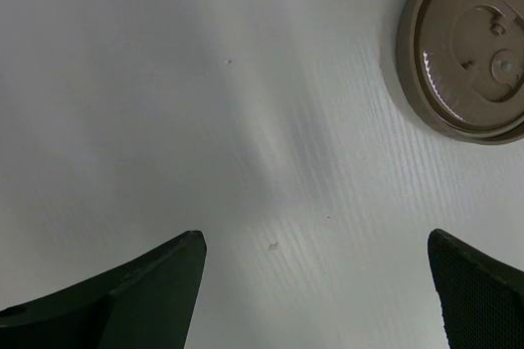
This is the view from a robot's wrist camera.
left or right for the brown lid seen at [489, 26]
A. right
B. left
A
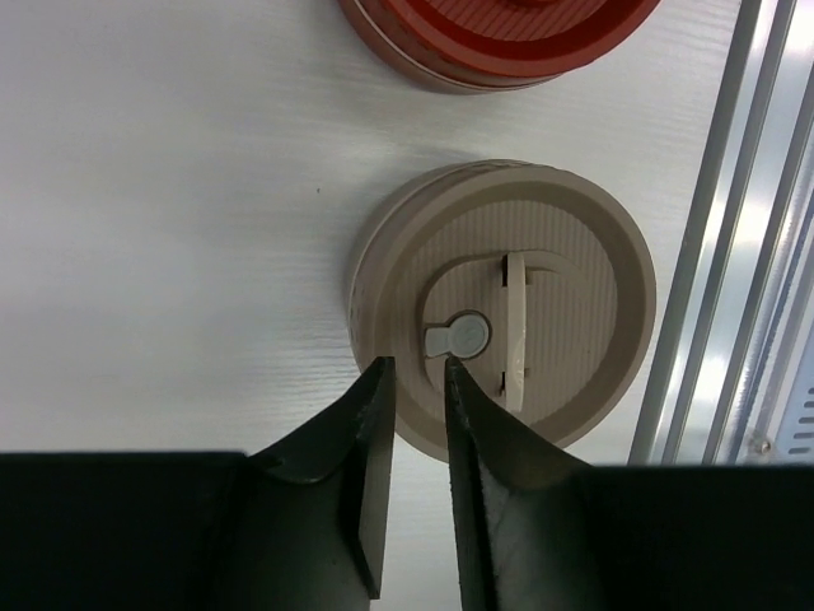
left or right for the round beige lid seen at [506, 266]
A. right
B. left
A
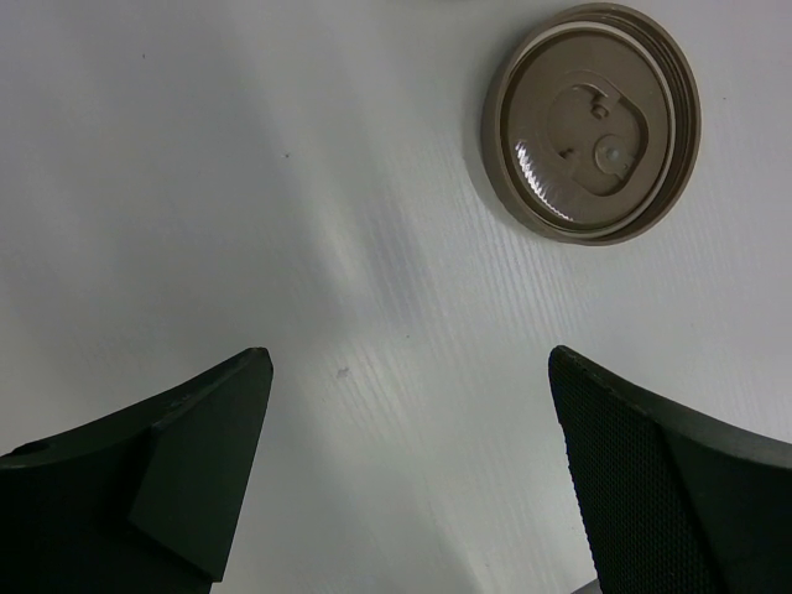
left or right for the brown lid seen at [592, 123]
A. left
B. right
B
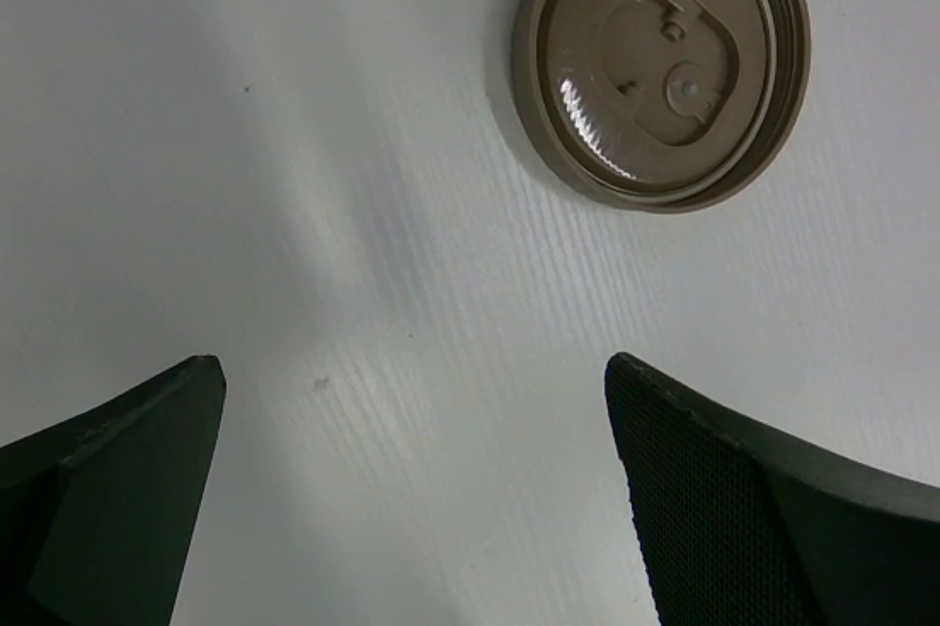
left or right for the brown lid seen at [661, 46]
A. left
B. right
B
